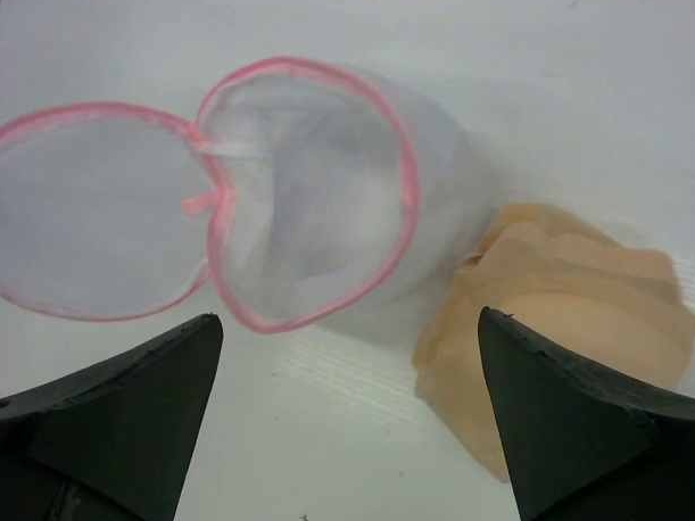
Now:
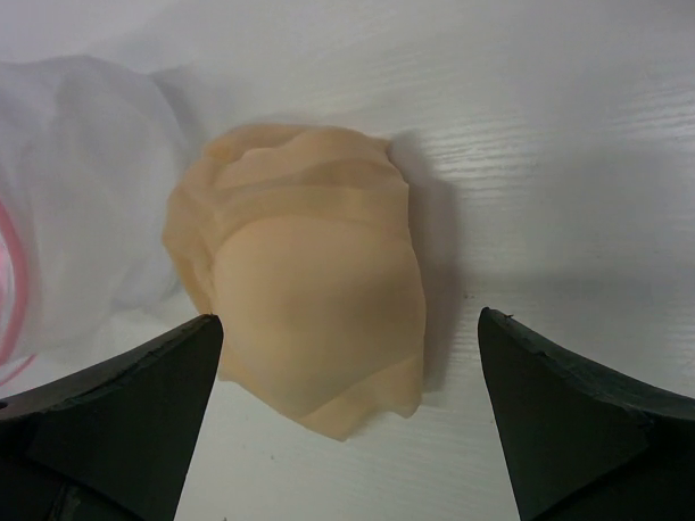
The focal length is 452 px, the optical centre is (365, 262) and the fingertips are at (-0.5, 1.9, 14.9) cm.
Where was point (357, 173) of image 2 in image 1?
[669, 294]
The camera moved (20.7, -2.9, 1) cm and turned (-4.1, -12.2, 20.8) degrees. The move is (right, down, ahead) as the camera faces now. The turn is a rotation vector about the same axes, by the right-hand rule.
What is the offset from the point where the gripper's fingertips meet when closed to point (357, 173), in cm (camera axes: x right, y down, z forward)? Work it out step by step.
Same point in image 1: (669, 294)
Lens distortion: small
Without the rotation = (669, 294) rotated by (4.1, 12.2, -20.8) degrees = (819, 113)
Shift in x = 819 - 357 = 462 px
Pixels from centre = 819 - 365 = 454 px
Depth = (focal length * move right - pixels from centre * move ahead) / shift = (452 * 20.7 - 454 * 1) / 462 = (9356.4 - 454) / 462 = 8902.4 / 462 = 19.3 cm
Right of the camera = (x - centre x) * depth / focal length = (357 - 365) * 19.3 / 452 = -0.3 cm
Down from the camera = (y - centre y) * depth / focal length = (173 - 262) * 19.3 / 452 = -3.8 cm
From the fingertips = (right, down, depth) - fingertips = (-0.3, -3.8, 19.3) - (-0.5, 1.9, 14.9) = (0.2, -5.7, 4.4) cm
Between the fingers? no
